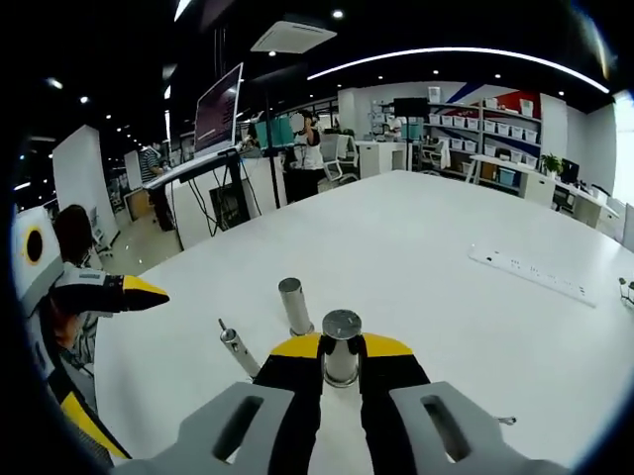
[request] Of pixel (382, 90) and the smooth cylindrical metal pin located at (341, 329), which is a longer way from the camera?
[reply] Pixel (382, 90)
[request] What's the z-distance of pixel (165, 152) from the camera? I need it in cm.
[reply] 318.0 centimetres
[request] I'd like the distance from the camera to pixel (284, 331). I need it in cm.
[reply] 20.1 centimetres
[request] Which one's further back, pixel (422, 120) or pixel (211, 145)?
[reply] Pixel (422, 120)
